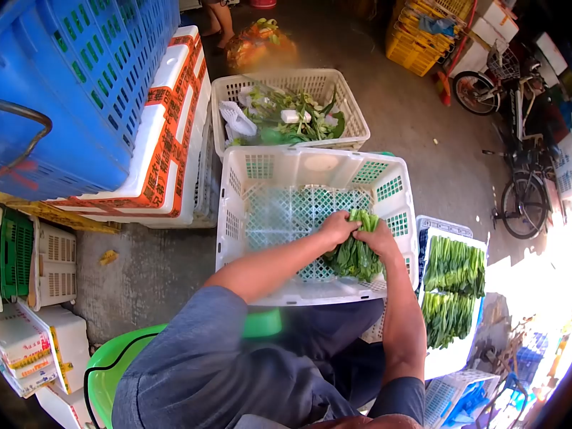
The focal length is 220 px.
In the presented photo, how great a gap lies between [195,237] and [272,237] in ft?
1.595

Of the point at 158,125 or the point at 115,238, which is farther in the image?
the point at 115,238

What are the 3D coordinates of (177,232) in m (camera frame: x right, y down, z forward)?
(-0.497, 0.088, 0.921)

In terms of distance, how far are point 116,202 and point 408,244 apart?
68.8 cm

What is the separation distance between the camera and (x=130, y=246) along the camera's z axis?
0.877m

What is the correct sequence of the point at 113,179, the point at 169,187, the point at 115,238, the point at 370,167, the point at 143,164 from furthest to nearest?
the point at 115,238 → the point at 370,167 → the point at 169,187 → the point at 143,164 → the point at 113,179

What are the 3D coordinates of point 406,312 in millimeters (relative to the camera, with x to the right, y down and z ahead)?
(243, 196, 359)

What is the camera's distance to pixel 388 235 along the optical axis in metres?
0.487

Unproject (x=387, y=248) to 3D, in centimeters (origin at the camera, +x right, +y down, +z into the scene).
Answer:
(23.2, 7.9, 45.8)

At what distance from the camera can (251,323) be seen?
16.72 inches

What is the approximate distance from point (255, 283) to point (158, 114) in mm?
399

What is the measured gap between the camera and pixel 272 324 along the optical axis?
0.438m

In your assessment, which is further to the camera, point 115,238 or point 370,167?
point 115,238

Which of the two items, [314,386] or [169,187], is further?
[169,187]

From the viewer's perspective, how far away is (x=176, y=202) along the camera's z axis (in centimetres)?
50.7

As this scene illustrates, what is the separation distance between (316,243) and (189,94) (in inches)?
21.05

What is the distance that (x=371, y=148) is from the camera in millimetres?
1195

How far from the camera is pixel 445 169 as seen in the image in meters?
1.174

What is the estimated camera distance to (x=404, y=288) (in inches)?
15.46

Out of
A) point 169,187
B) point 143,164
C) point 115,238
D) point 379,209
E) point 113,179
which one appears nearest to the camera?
point 113,179

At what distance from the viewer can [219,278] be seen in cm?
33.8

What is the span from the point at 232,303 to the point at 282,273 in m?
0.145

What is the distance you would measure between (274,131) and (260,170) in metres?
0.283
